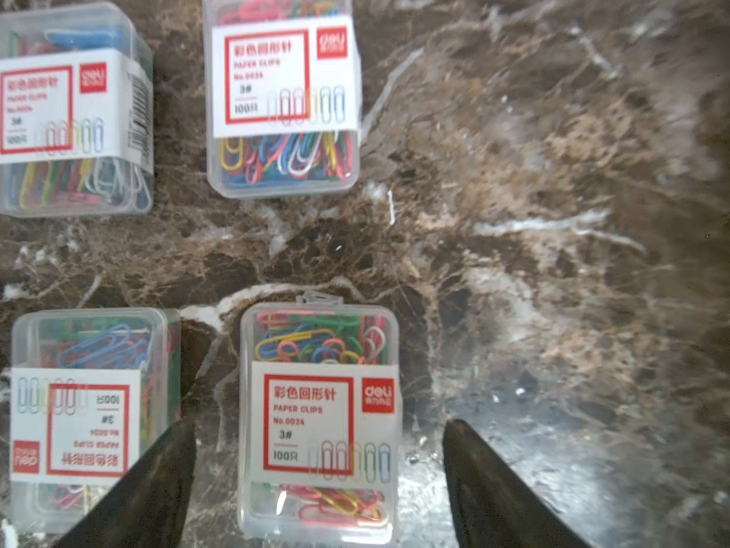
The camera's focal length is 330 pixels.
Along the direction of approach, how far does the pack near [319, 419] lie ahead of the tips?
Roughly 9 millimetres
